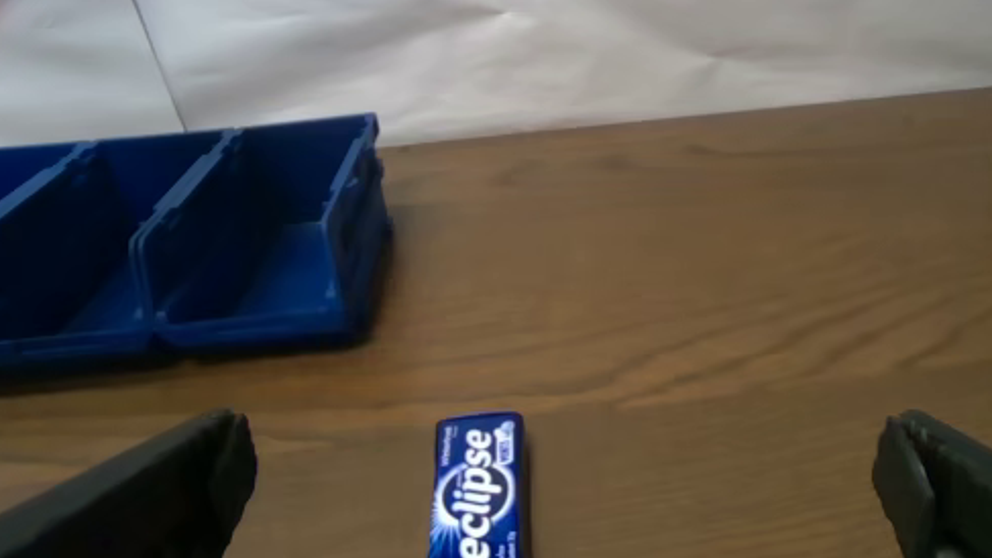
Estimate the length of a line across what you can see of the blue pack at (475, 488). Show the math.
Physical size: about 3.5 cm
Edge pixels: (434, 488), (524, 488)
Apparent size = 524 - 434 = 90 px
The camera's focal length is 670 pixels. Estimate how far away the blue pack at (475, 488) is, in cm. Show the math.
Distance = focal length * physical size / apparent size = 670 * 3.5 / 90 = 26.1 cm
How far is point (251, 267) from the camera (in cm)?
44.3
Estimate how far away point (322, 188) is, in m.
0.486
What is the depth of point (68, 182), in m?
0.422
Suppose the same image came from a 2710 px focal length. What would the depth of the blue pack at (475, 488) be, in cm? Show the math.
Distance = focal length * physical size / apparent size = 2710 * 3.5 / 90 = 105.4 cm
